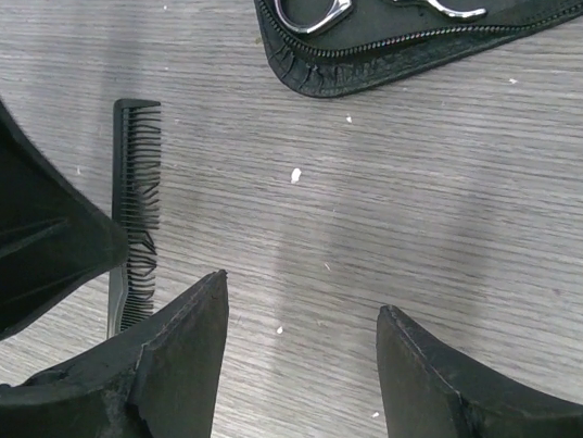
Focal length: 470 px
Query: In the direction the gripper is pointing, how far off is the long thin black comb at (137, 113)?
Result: Around 10.3 cm forward.
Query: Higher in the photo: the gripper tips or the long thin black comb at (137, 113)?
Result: The long thin black comb at (137, 113) is higher in the photo.
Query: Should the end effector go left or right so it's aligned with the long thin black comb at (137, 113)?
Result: left
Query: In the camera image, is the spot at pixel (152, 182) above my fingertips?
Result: Yes.
